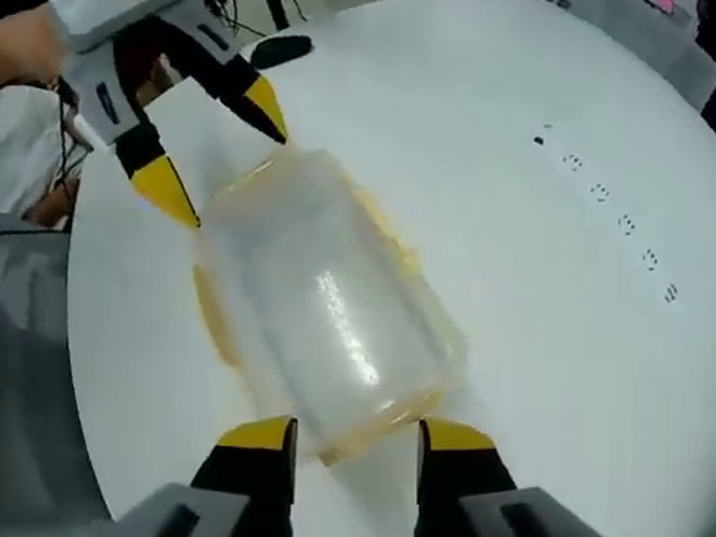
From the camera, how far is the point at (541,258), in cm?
That's 21.7cm.
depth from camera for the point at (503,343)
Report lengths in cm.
19.8cm, roughly.
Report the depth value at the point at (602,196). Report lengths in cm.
The camera is 23.1cm from the point at (602,196).
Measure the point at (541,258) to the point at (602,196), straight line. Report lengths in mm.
approx 115mm
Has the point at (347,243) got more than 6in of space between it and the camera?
yep
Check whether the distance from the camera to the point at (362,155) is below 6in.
nope
